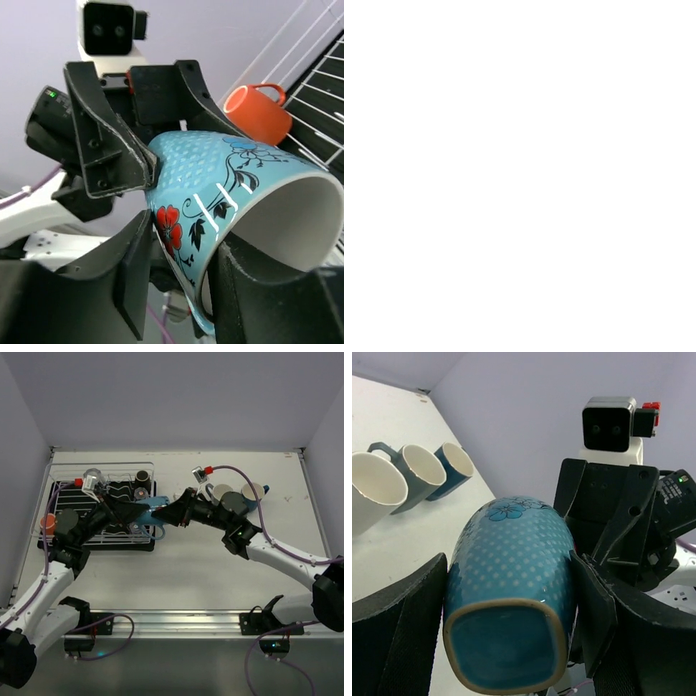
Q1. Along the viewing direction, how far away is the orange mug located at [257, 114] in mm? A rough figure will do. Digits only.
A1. 471

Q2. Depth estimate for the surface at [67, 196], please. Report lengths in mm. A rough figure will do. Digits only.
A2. 348

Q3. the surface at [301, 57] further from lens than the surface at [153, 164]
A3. Yes.

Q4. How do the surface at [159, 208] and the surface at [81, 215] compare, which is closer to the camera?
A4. surface at [159, 208]

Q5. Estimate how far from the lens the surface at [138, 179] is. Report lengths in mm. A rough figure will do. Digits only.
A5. 158

